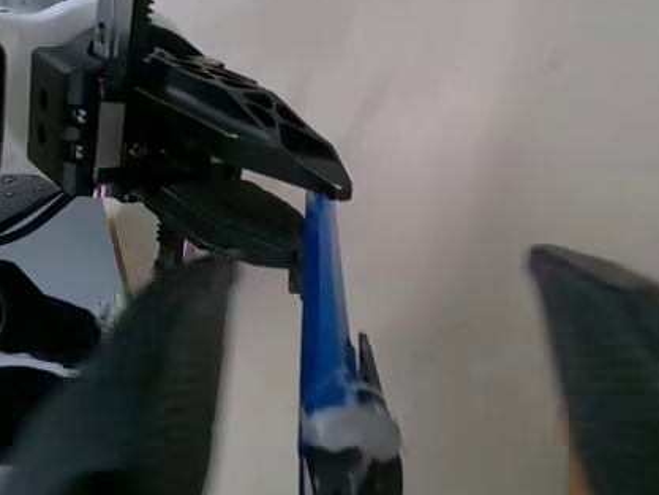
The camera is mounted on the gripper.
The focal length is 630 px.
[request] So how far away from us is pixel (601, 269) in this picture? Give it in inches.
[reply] roughly 3.3 inches
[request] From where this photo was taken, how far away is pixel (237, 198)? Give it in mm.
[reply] roughly 181 millimeters
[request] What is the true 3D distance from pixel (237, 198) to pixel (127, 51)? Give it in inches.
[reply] roughly 1.9 inches
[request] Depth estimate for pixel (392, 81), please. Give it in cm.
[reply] roughly 25.4 centimeters
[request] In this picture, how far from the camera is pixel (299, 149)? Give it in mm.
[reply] roughly 156 millimeters
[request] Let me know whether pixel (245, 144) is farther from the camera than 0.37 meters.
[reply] nope
